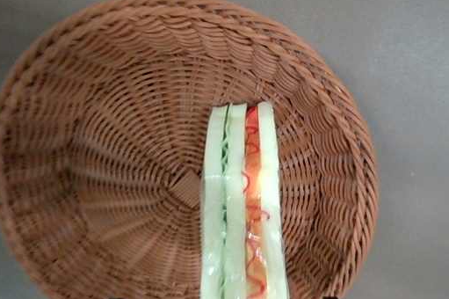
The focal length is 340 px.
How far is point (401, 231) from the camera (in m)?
0.305
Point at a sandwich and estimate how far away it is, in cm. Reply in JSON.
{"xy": [242, 220], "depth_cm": 20.0}
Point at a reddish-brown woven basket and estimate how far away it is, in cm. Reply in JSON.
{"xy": [92, 128], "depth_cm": 26.7}
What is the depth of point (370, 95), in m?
0.270
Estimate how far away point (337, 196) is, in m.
0.265
